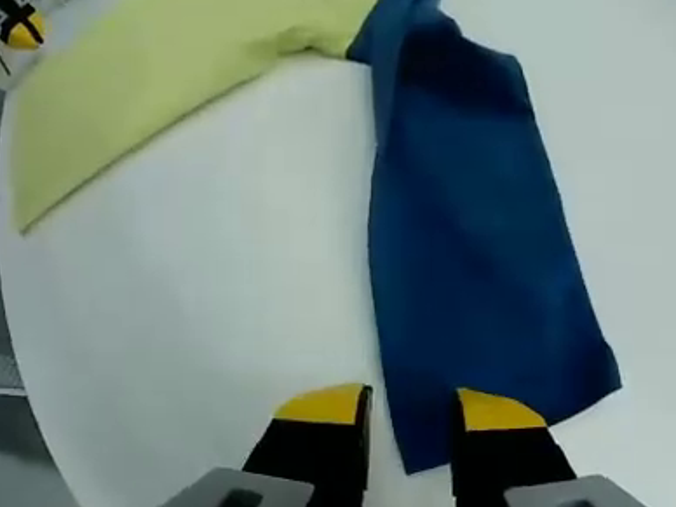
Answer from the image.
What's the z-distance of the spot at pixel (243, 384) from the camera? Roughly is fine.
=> 129 mm
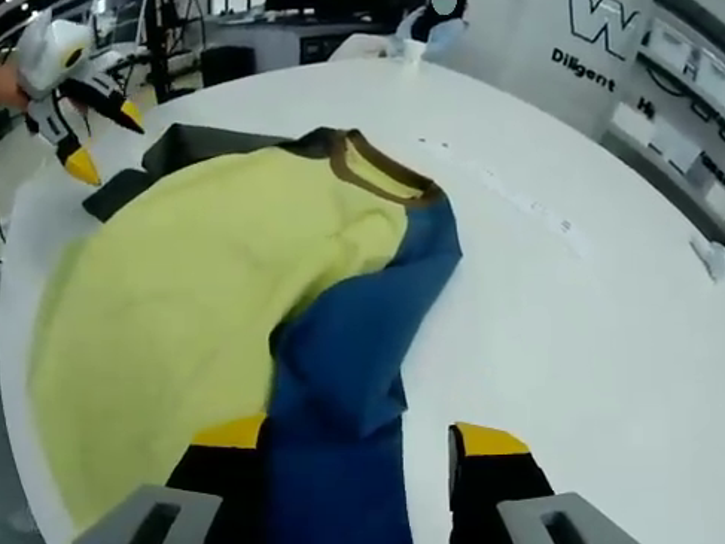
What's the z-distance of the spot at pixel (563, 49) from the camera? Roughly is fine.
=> 1535 mm
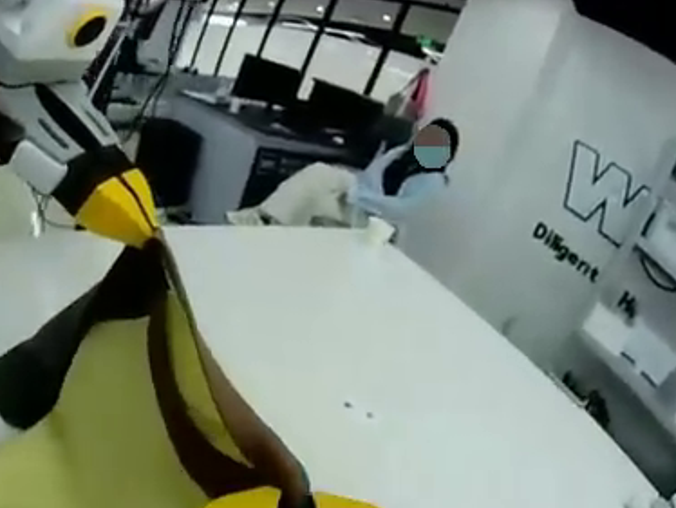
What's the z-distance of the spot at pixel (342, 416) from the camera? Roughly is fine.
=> 448 mm
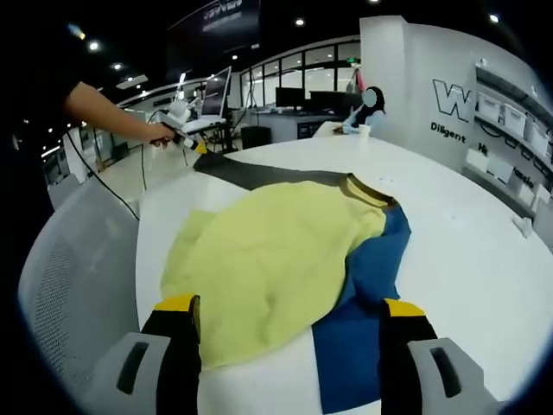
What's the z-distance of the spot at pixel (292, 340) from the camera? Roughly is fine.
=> 152 mm
